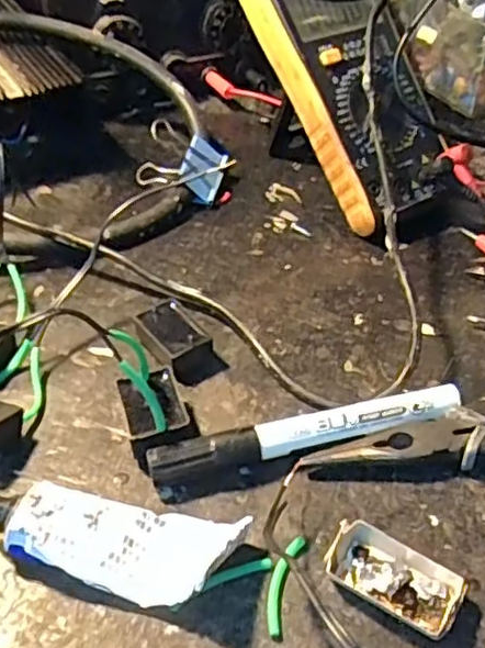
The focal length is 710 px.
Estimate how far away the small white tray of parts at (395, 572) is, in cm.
26.6
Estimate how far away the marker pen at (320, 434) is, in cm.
30.8
